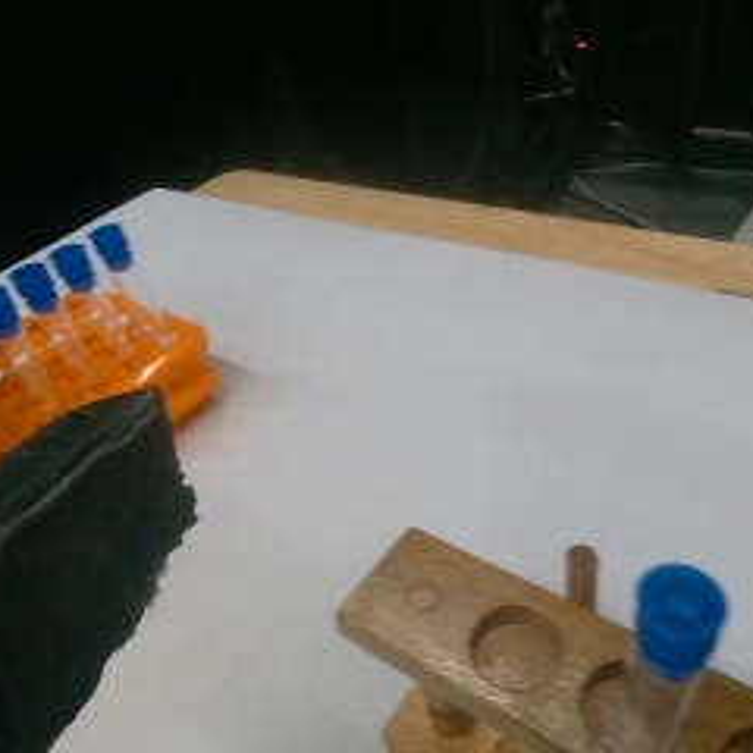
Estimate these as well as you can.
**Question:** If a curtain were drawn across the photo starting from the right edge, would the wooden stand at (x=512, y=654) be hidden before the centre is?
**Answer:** yes

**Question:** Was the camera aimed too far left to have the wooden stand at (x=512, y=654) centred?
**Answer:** yes

